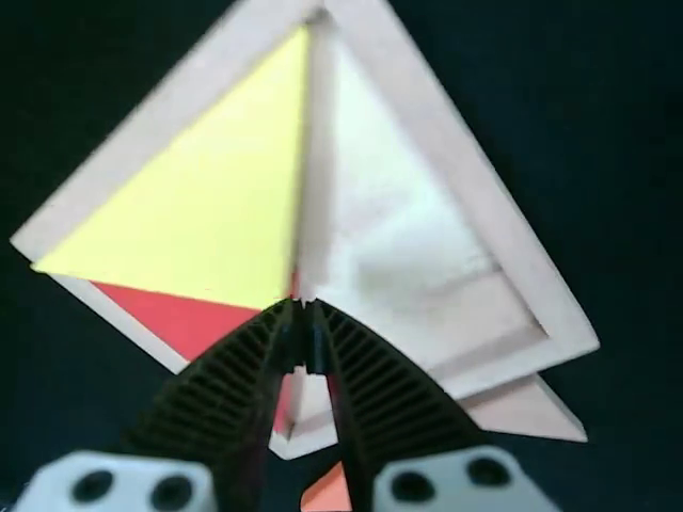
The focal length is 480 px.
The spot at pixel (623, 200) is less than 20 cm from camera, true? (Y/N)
Y

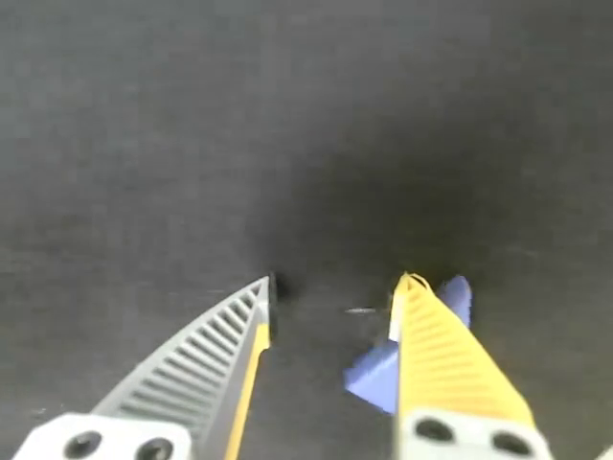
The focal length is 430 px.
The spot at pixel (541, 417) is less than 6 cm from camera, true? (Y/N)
N

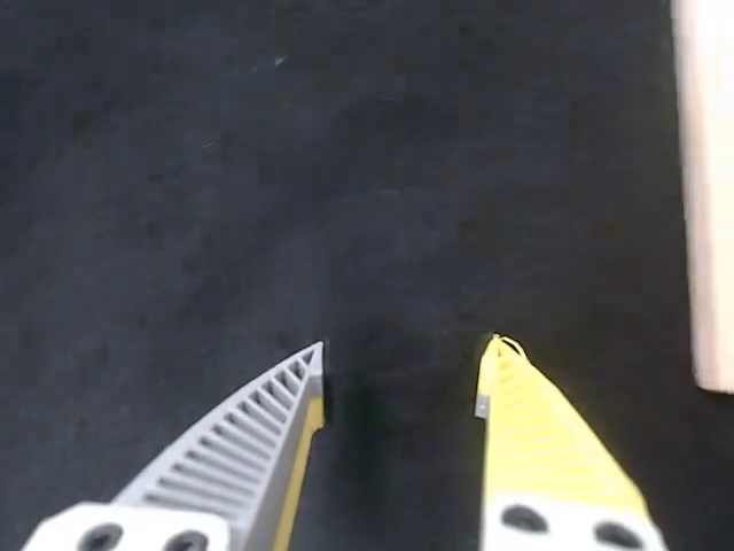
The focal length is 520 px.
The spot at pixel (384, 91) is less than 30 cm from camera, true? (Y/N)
Y

